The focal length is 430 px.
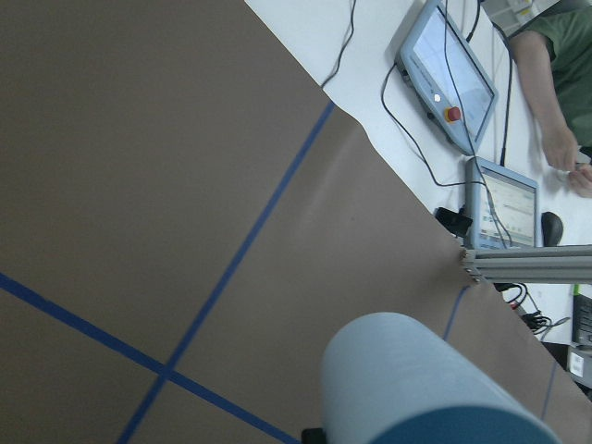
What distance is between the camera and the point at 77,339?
0.376 metres

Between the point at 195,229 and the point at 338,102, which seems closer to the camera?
the point at 195,229

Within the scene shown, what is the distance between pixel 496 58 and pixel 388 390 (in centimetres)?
114.5

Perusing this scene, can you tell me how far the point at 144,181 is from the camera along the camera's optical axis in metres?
0.425

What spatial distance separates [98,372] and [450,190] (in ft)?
2.525

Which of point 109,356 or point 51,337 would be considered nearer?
point 51,337

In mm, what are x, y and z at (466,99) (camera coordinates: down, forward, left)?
(-276, 947, -375)

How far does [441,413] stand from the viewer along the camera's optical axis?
0.566 feet

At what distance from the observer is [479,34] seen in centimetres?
106.2

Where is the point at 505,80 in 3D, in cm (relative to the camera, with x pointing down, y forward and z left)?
(-37.8, 112.3, -54.7)

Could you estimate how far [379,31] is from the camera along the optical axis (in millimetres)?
832

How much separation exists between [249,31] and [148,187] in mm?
234

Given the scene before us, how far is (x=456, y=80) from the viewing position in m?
0.927

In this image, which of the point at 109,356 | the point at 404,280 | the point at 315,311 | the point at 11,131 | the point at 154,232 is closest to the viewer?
the point at 11,131

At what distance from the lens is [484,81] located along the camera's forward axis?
99.8cm

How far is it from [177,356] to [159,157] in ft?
0.658

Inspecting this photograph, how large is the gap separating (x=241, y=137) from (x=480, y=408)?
0.394m

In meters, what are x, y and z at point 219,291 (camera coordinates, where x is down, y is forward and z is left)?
(0.073, 0.463, 0.083)

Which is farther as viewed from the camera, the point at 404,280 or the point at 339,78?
the point at 339,78

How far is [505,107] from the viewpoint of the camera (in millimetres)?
1110

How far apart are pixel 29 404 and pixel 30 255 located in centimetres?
12.2

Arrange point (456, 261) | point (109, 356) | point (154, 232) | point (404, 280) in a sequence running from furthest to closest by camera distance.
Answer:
1. point (456, 261)
2. point (404, 280)
3. point (154, 232)
4. point (109, 356)

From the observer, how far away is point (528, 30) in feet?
3.861
